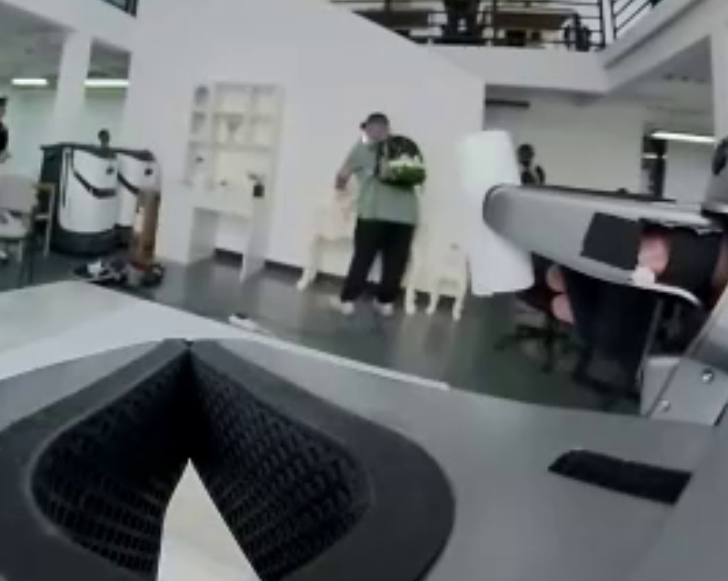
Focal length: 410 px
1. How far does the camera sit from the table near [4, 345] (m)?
0.578
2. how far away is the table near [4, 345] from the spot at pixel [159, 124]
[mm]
3979
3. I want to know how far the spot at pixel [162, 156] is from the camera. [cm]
385.8
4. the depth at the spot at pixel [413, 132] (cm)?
369.1
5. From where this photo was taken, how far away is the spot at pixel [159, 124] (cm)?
376.8
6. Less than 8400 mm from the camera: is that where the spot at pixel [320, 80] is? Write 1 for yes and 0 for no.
1
